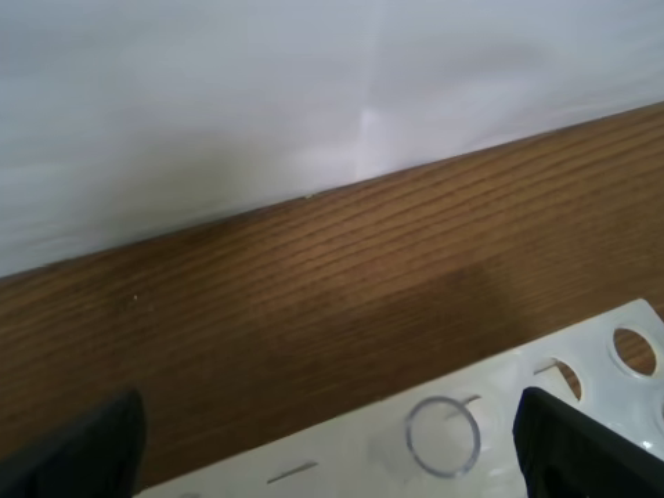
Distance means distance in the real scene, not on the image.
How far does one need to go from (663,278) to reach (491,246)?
101mm

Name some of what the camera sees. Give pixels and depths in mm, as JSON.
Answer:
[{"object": "test tube", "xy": [443, 432], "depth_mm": 136}]

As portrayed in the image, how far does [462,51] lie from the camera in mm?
235

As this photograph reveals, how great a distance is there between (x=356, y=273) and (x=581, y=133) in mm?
202

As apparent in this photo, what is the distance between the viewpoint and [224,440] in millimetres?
216

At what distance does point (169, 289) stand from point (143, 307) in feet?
0.056

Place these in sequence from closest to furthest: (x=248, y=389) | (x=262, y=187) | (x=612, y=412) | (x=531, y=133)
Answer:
(x=612, y=412), (x=248, y=389), (x=262, y=187), (x=531, y=133)

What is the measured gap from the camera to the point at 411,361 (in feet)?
0.778

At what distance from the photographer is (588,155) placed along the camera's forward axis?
31.3 centimetres

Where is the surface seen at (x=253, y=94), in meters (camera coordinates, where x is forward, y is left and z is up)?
(0.212, 0.037, 0.073)

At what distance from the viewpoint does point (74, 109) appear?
18.7 centimetres

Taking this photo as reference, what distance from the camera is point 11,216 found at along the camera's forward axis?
0.226 metres

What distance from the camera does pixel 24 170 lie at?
20.4 cm

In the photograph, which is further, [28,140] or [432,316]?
[432,316]

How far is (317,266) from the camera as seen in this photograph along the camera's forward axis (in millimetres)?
265

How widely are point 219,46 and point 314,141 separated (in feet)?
0.264

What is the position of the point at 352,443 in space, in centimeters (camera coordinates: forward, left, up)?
(13.4, -0.6, -5.8)

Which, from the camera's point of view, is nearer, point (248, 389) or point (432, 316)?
point (248, 389)
